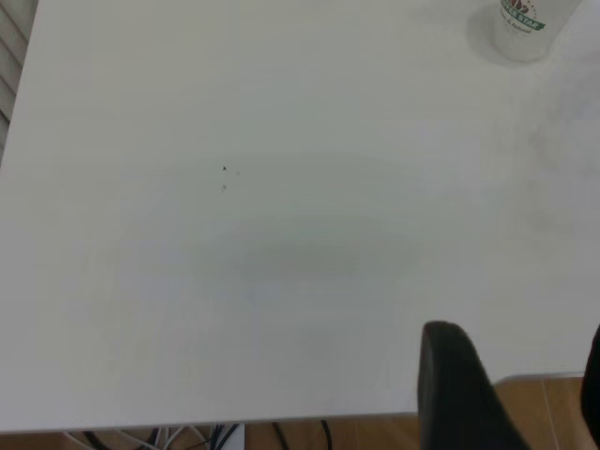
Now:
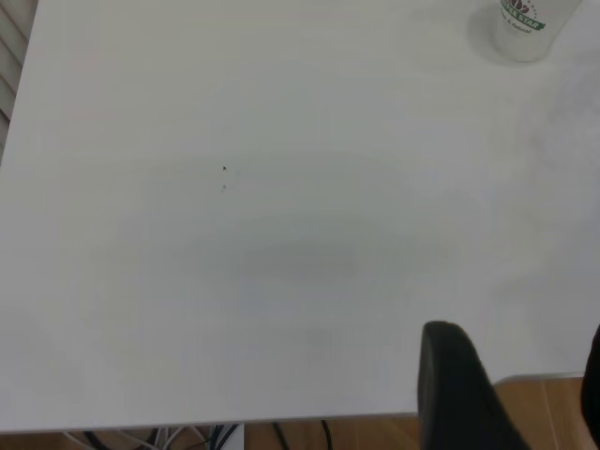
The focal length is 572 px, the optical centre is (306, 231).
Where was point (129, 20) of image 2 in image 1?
[129, 20]
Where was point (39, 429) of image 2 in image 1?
[38, 429]
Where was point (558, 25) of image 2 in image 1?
[558, 25]
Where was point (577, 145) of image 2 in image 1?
[576, 145]
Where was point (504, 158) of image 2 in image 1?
[504, 159]
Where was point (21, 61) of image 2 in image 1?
[21, 62]
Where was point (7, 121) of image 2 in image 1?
[7, 122]
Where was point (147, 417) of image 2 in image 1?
[146, 417]
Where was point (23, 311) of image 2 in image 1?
[23, 311]
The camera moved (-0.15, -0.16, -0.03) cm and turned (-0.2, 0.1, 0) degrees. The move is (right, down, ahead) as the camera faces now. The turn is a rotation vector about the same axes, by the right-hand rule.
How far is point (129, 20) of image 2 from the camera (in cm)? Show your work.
Match in image 1: (129, 20)
Lens distortion: small
With the camera's turn undone = (129, 20) rotated by (0.2, -0.1, 0) degrees = (128, 18)
Shift in y = 18 - 20 = -2 px, too small to triangulate
Estimated depth ≈ 63.4 cm
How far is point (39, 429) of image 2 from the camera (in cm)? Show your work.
Match in image 1: (38, 429)
Lens distortion: small
With the camera's turn undone = (38, 429) rotated by (0.2, -0.1, 0) degrees = (37, 427)
Shift in x = 37 - 39 = -2 px, too small to triangulate
Estimated depth ≈ 44.8 cm
